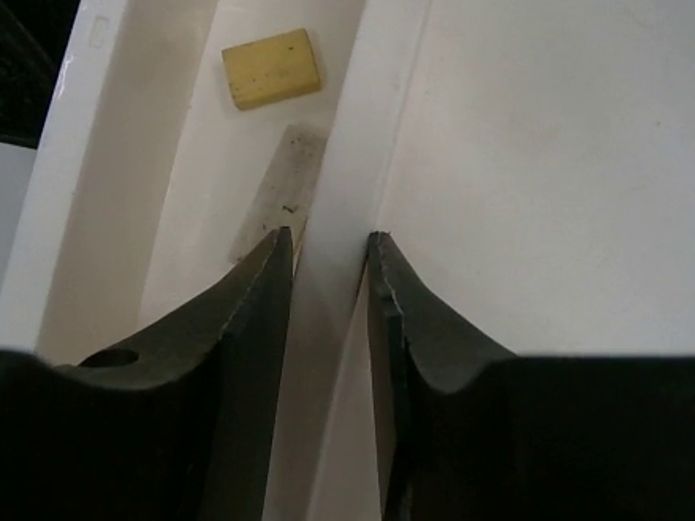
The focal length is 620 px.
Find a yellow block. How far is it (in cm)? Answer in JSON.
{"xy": [273, 70], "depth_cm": 22.8}
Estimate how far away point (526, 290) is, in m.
0.149
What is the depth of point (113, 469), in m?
0.050
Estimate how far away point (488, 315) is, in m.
0.148
